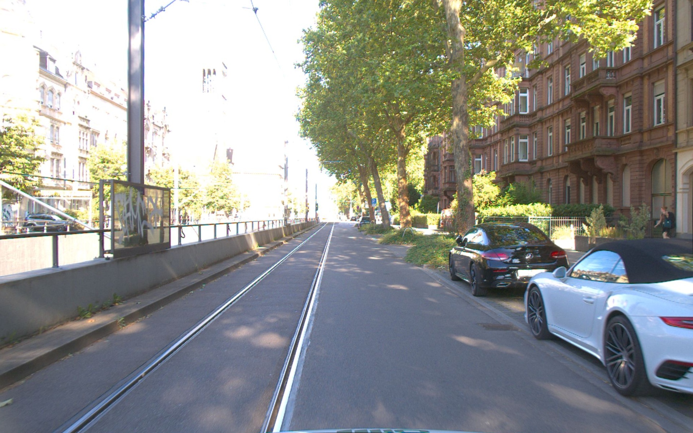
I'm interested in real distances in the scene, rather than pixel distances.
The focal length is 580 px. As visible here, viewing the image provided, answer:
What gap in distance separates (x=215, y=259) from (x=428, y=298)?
7.57m

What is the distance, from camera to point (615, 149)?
33.2 meters

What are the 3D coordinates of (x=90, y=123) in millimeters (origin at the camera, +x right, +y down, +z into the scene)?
(-32433, -10605, 72201)

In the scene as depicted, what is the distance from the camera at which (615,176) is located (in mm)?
33263

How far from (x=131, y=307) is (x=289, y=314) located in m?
2.40

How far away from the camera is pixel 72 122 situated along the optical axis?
6662 cm

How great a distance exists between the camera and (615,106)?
33448 millimetres

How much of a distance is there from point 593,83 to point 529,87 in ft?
46.6

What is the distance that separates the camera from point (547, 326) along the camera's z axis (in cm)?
743

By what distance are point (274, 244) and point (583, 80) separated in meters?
21.6

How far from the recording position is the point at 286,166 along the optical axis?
42.5 meters

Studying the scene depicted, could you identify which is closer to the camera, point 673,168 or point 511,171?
point 673,168

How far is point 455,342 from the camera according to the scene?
7.29m

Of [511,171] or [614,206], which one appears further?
[511,171]

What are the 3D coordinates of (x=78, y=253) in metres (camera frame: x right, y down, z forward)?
(-12.11, 1.69, 25.81)

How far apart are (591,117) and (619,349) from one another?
34620mm

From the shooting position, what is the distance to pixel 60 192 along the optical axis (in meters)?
57.8

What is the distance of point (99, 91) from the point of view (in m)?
75.1

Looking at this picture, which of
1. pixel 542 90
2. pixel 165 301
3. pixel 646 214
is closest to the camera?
pixel 165 301

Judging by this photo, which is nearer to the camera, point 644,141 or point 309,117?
point 644,141

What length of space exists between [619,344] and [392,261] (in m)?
15.2

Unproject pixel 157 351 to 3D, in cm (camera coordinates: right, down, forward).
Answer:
(-221, 150, 662)

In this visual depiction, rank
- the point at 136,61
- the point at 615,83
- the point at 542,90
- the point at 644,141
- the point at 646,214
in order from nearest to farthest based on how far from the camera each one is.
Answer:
the point at 136,61
the point at 646,214
the point at 644,141
the point at 615,83
the point at 542,90
